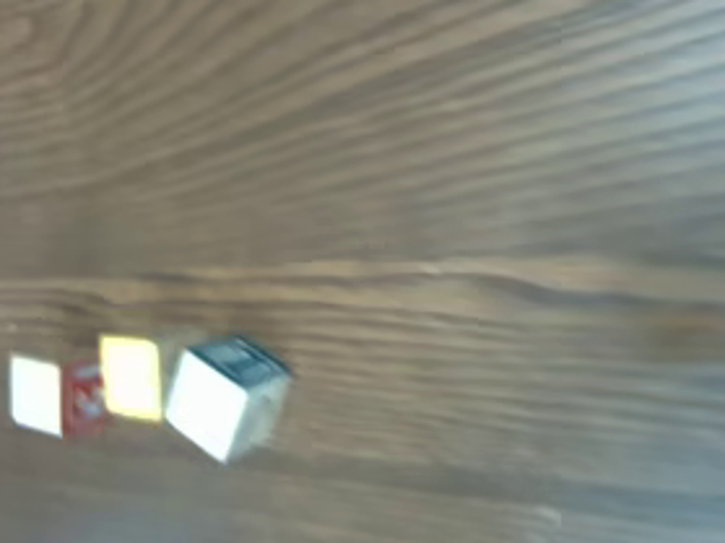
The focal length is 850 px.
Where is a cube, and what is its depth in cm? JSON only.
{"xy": [229, 385], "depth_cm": 30.2}
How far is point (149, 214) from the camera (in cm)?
35.8
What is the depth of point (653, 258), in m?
0.253
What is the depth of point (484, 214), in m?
0.281
